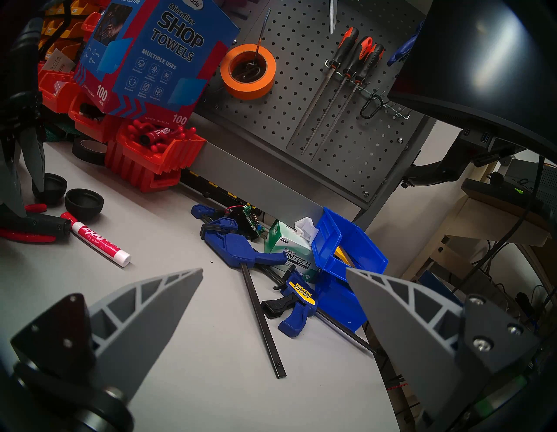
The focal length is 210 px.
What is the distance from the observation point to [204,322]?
25.3 centimetres

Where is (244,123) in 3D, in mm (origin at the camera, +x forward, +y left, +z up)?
(492, 72, 216)

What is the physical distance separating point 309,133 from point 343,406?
0.509 meters

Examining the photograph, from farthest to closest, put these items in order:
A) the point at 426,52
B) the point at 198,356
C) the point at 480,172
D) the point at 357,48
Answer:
the point at 480,172, the point at 357,48, the point at 426,52, the point at 198,356

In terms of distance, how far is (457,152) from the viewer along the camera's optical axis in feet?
1.055

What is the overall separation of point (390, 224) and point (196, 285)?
2.311 feet

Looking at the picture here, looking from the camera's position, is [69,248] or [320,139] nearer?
[69,248]

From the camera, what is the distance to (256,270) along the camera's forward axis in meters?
0.412

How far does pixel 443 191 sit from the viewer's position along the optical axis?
0.620 metres

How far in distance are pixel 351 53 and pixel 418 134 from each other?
9.64 inches

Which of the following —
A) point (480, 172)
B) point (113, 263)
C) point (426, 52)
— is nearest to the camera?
point (113, 263)

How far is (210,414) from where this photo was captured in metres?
0.160

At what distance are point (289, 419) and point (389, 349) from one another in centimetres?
20.4

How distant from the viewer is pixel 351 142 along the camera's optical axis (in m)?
0.489

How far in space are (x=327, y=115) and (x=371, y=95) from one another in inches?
4.31

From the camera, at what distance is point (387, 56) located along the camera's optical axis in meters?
0.420

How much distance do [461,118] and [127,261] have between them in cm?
47.6

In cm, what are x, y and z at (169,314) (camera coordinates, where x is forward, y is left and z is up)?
(8.2, 4.3, -4.1)

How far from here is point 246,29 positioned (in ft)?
1.419

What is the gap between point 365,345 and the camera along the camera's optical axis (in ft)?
1.181

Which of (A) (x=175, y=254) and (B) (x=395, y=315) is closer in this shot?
(B) (x=395, y=315)

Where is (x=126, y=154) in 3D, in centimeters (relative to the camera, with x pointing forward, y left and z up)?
(35.3, 26.7, 10.8)

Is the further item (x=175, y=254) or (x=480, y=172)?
(x=480, y=172)
